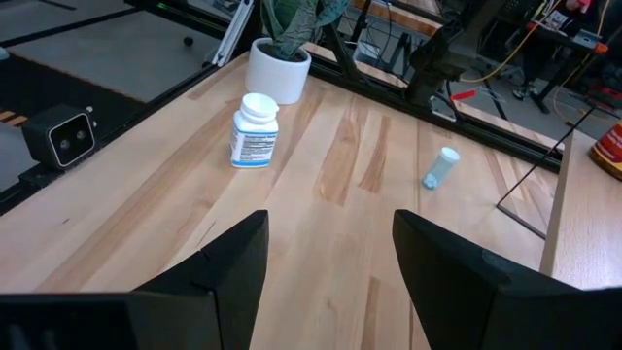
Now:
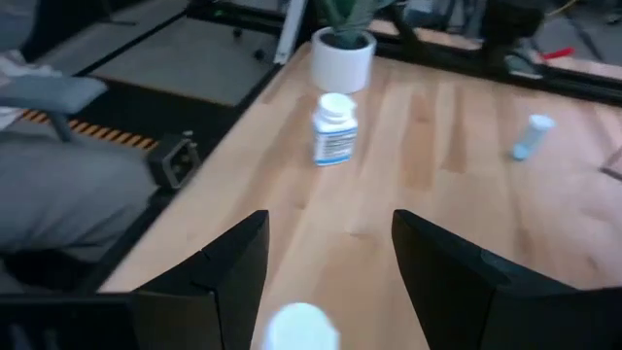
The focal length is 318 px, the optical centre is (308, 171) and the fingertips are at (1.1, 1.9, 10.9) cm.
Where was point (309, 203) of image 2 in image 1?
[216, 203]
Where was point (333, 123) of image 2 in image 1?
[255, 123]
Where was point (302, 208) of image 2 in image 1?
[209, 207]
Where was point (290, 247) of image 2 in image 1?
[184, 246]
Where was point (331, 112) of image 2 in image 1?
[254, 111]
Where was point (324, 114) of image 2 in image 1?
[245, 112]
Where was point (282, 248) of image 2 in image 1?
[176, 246]
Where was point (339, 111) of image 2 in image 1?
[263, 111]
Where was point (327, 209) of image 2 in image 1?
[235, 211]
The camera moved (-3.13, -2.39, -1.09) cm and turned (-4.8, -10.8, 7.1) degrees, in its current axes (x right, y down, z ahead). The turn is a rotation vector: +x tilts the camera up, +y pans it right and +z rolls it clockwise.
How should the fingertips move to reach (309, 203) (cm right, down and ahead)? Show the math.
Match in image 1: (216, 203)
Lens distortion: small
Corrected for the turn = (216, 203) rotated by (4.8, 10.8, -7.1) degrees = (281, 183)
Shift in x = 281 − 309 = -28 px
Pixels from centre = 281 − 308 = -27 px
Depth = (focal length × move right − pixels from centre × move ahead) / shift = (318 × (-3.13) − (-27) × (-1.09)) / (-28) = (-995.34 − 29.43) / (-28) = -1024.77 / (-28) = 36.6 cm
Right of the camera = (x − centre x) × depth / focal length = (309 − 308) × 36.6 / 318 = 0.1 cm
Down from the camera = (y − centre y) × depth / focal length = (203 − 171) × 36.6 / 318 = 3.7 cm
Offset = (right, down, depth) − fingertips = (0.1, 3.7, 36.6) − (1.1, 1.9, 10.9) = (-1.0, 1.8, 25.7) cm
Would the fingertips close on that exact spot? no
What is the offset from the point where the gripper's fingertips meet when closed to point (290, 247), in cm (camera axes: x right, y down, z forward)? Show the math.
Match in image 1: (184, 246)
Lens distortion: small
Corrected for the turn = (184, 246) rotated by (4.8, 10.8, -7.1) degrees = (258, 225)
Shift in x = 258 − 290 = -32 px
Pixels from centre = 258 − 308 = -50 px
Depth = (focal length × move right − pixels from centre × move ahead) / shift = (318 × (-3.13) − (-50) × (-1.09)) / (-32) = (-995.34 − 54.5) / (-32) = -1049.84 / (-32) = 32.8 cm
Right of the camera = (x − centre x) × depth / focal length = (290 − 308) × 32.8 / 318 = -1.9 cm
Down from the camera = (y − centre y) × depth / focal length = (247 − 171) × 32.8 / 318 = 7.8 cm
Offset = (right, down, depth) − fingertips = (-1.9, 7.8, 32.8) − (1.1, 1.9, 10.9) = (-3.0, 5.9, 21.9) cm
Would the fingertips close on that exact spot? no
